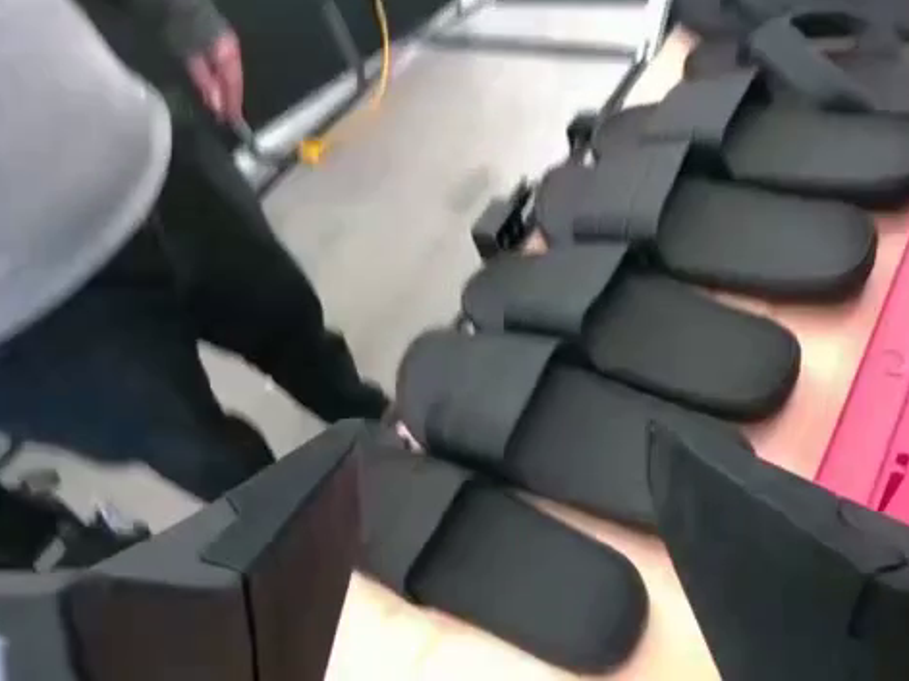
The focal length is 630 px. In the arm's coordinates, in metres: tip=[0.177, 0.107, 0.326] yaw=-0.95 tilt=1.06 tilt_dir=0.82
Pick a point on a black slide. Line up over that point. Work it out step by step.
Black slide: at (705, 354)
Spot straight below the gripper: below the picture
Offset right in the picture ~ 0.084 m
Offset up in the picture ~ 0.221 m
Picture right, in the arm's axes = (cos(yaw), sin(yaw)) = (cos(-0.95), sin(-0.95)) = (0.582, -0.813)
Picture up, in the arm's axes = (-sin(yaw), cos(yaw)) = (0.813, 0.582)
Move = offset right * picture right + offset up * picture up = 0.084 * (0.582, -0.813) + 0.221 * (0.813, 0.582) = (0.229, 0.060) m
New position = tip + move = (0.177, 0.107) + (0.229, 0.060) = (0.406, 0.167) m
Length of the move = sqrt(0.229**2 + 0.060**2) = 0.237 m
Lined up before the move (within 0.02 m)? 0.237 >= 0.02, so no
